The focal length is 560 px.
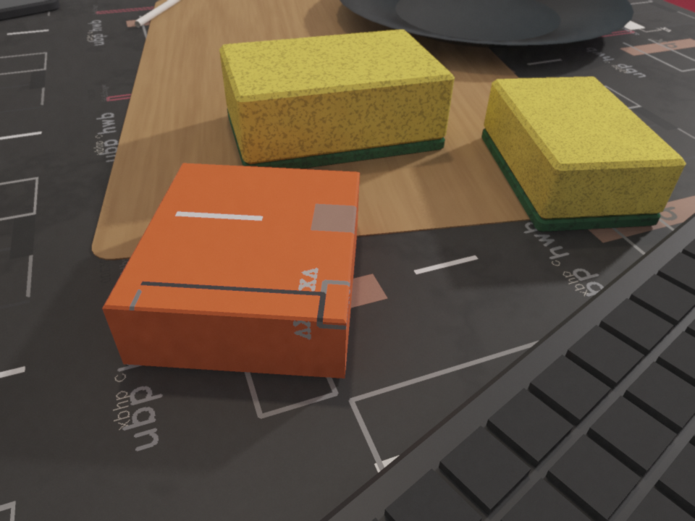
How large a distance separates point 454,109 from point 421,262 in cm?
14.0

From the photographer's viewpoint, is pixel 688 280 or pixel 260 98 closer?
pixel 688 280

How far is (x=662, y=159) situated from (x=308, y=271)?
0.500 feet

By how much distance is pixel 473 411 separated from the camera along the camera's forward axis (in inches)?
6.11

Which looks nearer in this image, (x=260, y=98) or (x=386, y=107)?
(x=260, y=98)

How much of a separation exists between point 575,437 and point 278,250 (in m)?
0.104

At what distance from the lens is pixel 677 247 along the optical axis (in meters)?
0.212

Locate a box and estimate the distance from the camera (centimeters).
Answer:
(242, 273), 17.5 centimeters

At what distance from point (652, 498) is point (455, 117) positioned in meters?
0.232

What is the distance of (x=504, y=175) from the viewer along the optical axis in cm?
27.1

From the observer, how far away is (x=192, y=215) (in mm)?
198

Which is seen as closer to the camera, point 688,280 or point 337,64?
point 688,280

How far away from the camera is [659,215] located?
0.790 feet

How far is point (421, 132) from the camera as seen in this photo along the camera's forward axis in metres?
0.279

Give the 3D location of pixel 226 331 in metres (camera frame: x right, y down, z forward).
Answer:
(-0.036, 0.021, 0.167)

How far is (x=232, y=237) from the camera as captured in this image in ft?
0.619

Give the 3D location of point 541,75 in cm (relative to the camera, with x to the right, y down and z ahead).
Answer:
(12.9, -12.3, 37.0)

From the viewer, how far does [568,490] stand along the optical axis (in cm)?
13.6
